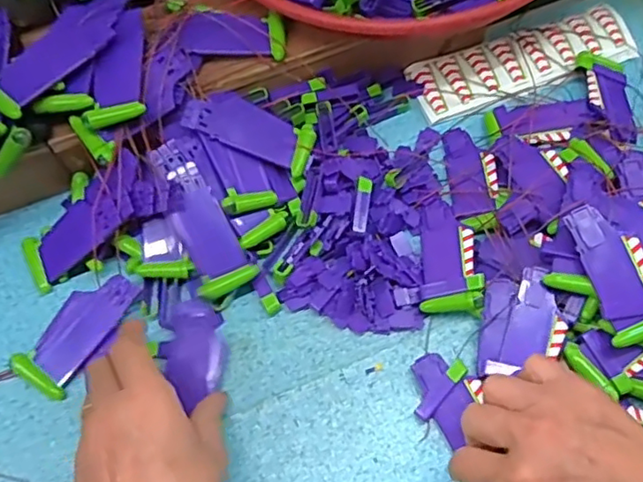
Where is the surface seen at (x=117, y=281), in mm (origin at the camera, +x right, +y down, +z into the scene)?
(-138, 28, 434)

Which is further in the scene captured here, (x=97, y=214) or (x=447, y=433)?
(x=97, y=214)

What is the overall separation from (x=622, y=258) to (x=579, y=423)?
118mm

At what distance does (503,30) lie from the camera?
504 mm

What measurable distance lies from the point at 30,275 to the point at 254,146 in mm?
185

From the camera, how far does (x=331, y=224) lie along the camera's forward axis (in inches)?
16.99

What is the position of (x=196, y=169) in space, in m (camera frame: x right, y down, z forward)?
(-0.083, -0.049, 0.422)

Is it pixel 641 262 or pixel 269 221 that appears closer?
pixel 641 262

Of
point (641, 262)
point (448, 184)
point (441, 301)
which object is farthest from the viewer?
point (448, 184)

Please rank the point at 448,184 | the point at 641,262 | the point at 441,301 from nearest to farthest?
the point at 641,262, the point at 441,301, the point at 448,184

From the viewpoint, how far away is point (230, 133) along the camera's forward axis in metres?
0.43

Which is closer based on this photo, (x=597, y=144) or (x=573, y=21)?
(x=597, y=144)

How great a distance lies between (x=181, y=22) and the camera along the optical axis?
437 millimetres

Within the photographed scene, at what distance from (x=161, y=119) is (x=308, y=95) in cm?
11.2

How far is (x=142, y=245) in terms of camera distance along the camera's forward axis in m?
0.44

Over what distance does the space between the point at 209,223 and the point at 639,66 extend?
376 mm

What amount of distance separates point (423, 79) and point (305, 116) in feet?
0.35

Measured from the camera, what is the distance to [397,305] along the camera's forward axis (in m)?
0.41

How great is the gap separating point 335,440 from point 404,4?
318 millimetres

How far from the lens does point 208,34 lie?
1.441 feet

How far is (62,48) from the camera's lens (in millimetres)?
426

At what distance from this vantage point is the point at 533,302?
38.0cm

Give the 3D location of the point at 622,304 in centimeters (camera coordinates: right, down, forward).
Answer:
(18.8, 4.0, 35.2)
